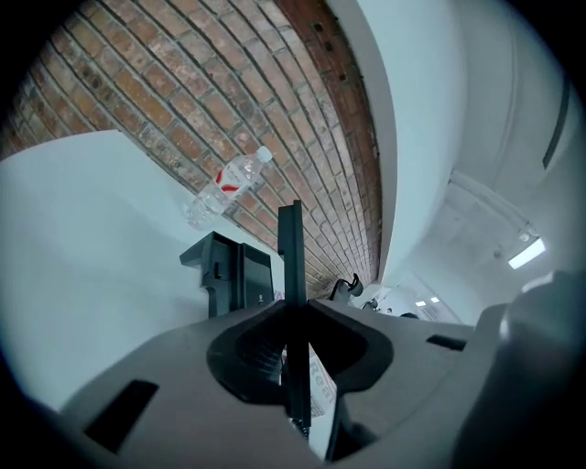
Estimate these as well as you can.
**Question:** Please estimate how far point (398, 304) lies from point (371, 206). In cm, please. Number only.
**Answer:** 412.3

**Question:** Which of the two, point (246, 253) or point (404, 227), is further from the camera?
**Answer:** point (404, 227)

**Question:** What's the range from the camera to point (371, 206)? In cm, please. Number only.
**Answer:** 82.5

